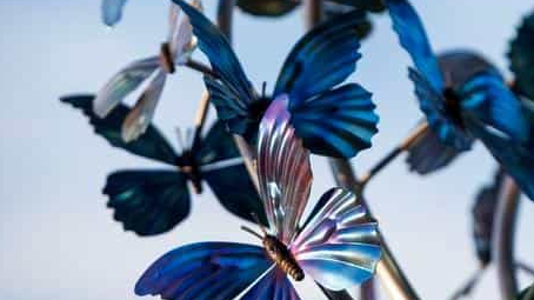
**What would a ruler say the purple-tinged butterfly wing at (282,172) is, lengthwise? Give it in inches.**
2.9 in or so.

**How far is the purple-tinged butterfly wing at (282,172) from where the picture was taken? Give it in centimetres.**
Its depth is about 107.8 cm.

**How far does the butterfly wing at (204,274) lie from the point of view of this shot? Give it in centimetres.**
The camera is 107.4 cm from the butterfly wing at (204,274).

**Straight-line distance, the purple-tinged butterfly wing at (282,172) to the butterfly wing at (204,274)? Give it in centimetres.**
Around 6.3 cm, point to point.

